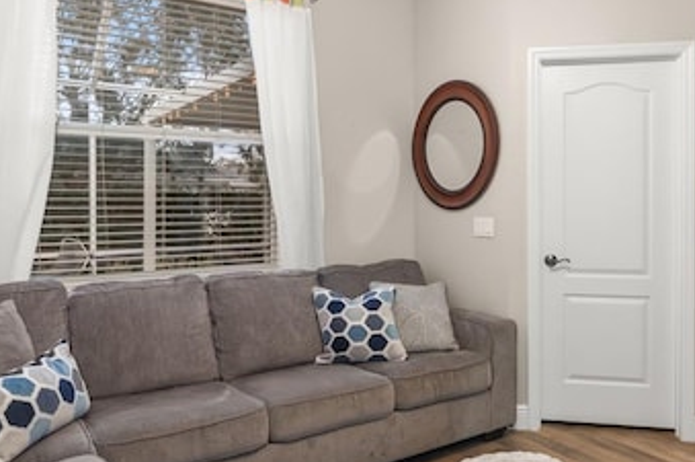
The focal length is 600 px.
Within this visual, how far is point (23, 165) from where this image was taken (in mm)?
2871

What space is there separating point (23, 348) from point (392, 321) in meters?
1.61

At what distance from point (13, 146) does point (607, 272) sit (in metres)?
3.02

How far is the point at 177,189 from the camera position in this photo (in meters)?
3.35

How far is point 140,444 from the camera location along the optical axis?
2253 millimetres

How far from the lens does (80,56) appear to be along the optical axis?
10.1 ft

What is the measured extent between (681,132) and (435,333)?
1704 millimetres

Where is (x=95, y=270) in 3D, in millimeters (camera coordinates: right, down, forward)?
(-1235, 191, 3161)

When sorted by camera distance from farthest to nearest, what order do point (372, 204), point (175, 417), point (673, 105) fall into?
point (372, 204)
point (673, 105)
point (175, 417)

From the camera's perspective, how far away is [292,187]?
348cm

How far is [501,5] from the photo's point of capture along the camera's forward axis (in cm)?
331

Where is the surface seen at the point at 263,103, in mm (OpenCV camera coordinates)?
(-450, -710, 3387)

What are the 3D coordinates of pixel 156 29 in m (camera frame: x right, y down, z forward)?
(-0.97, -1.05, 3.24)

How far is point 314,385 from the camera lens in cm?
269

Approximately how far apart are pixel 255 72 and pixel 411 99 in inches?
43.4

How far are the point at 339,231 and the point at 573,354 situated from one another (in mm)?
1576

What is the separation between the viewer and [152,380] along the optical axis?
9.00 ft

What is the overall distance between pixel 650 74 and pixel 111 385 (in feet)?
10.1

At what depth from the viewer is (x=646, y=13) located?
3.03 metres

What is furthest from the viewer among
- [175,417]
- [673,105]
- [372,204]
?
[372,204]

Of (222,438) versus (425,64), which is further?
(425,64)

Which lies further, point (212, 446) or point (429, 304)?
point (429, 304)

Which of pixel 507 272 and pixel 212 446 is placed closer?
pixel 212 446
